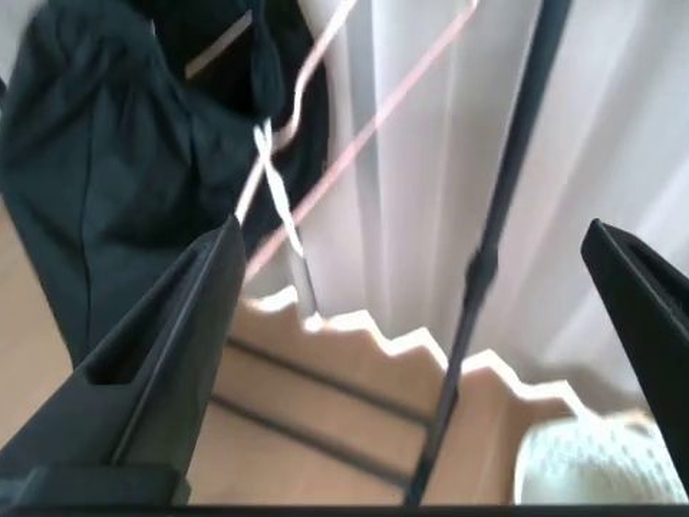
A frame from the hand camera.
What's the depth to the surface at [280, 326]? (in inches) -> 58.0 inches
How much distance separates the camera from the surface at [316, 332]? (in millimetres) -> 1456 millimetres
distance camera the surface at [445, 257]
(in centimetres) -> 107.8 centimetres
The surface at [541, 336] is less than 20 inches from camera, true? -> no
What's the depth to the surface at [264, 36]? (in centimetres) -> 48.9 centimetres
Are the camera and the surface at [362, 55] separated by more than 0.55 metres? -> yes
